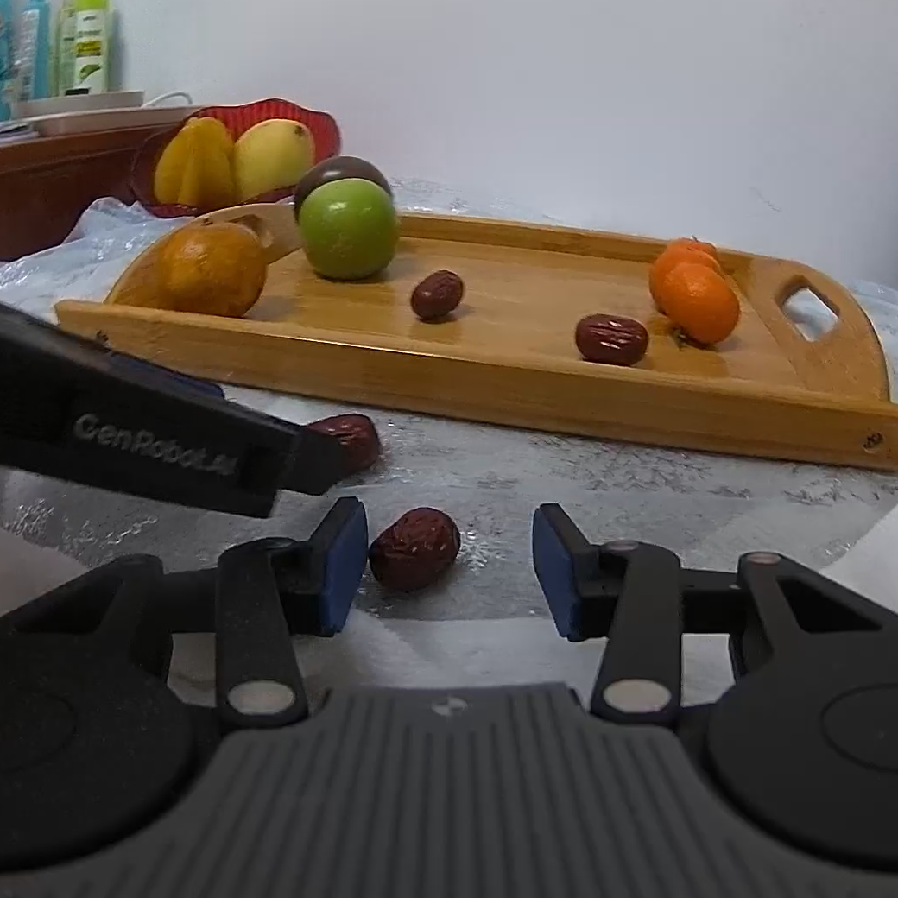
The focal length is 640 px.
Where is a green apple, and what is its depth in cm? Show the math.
Pixel: (346, 214)
Endpoints: (348, 178), (348, 279)
Apparent size = 279 - 178 = 101 px
Physical size ≈ 5.8 cm
Distance = focal length · physical size / apparent size = 640 · 5.8 / 101 = 36.8 cm
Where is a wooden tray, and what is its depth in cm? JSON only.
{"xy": [773, 394], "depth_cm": 20.7}
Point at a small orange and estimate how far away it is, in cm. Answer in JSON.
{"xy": [701, 304], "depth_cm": 28.4}
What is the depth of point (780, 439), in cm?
21.3
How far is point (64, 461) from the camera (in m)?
0.092
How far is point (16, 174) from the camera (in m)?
0.472
